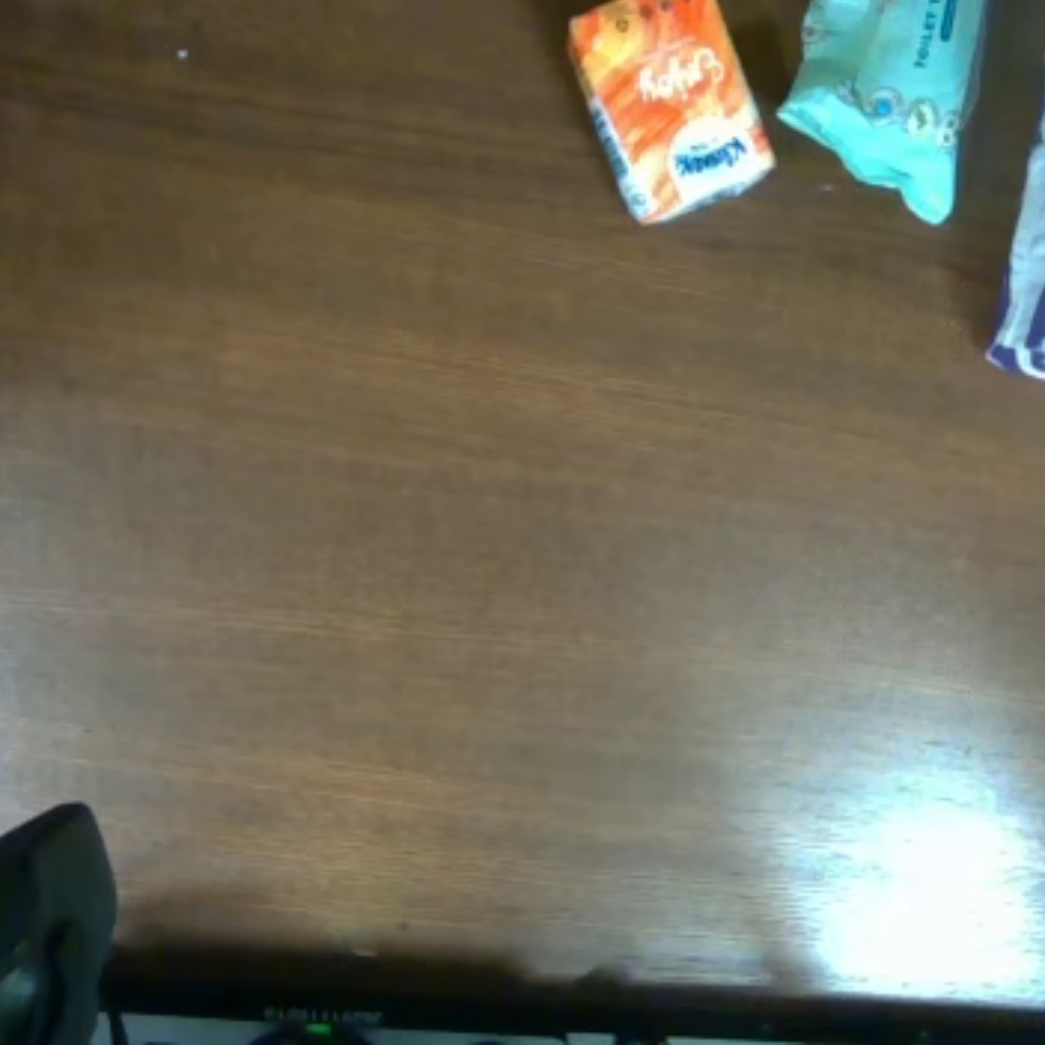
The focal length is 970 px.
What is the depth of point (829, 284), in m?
0.390
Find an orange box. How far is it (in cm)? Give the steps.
Position in the image: (656, 61)
Edge pixels: (595, 125), (741, 72)
Apparent size = √((741 - 595)² + (125 - 72)²) = 155 px
Physical size ≈ 5.5 cm
Distance = focal length × physical size / apparent size = 970 × 5.5 / 155 = 34.4 cm
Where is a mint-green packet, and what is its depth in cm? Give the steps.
Position in the image: (894, 22)
Edge pixels: (801, 69), (971, 100)
Apparent size = √((971 - 801)² + (100 - 69)²) = 173 px
Physical size ≈ 6.3 cm
Distance = focal length × physical size / apparent size = 970 × 6.3 / 173 = 35.3 cm
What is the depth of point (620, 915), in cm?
41.0
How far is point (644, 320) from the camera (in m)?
0.380
